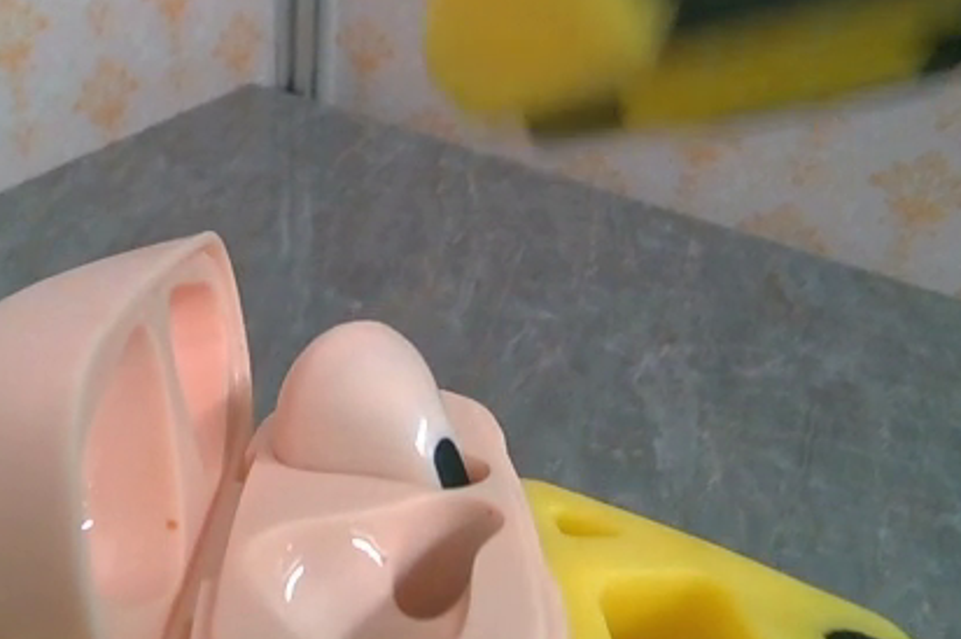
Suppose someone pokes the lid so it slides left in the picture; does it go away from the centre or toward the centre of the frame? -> away from the centre
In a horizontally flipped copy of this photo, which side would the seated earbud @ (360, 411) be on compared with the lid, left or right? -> left
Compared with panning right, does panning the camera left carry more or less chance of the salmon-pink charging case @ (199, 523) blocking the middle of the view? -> more
